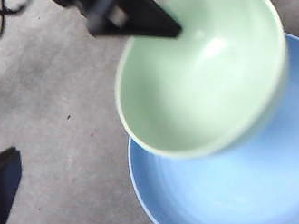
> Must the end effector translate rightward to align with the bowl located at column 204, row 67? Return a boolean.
True
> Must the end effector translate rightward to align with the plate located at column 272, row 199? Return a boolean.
True
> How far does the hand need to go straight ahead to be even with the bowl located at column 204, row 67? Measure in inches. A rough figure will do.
9
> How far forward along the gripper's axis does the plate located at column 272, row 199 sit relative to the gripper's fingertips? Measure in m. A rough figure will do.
0.15
